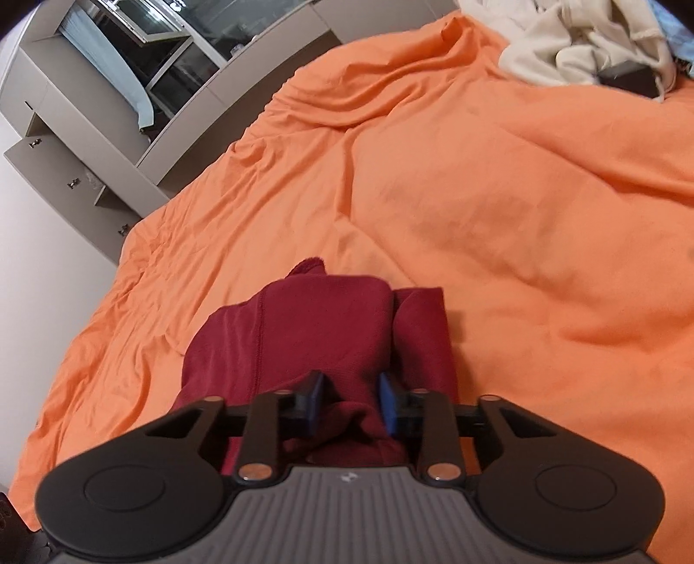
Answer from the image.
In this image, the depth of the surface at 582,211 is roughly 16 cm.
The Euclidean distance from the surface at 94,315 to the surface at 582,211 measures 135 cm.
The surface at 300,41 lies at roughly 118 cm from the camera.
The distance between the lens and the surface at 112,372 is 65 cm.
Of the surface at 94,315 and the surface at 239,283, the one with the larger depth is the surface at 94,315.
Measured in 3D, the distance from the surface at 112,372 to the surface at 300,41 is 159 cm.
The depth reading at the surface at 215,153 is 173 cm.
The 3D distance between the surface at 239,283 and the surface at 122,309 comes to 85 cm.
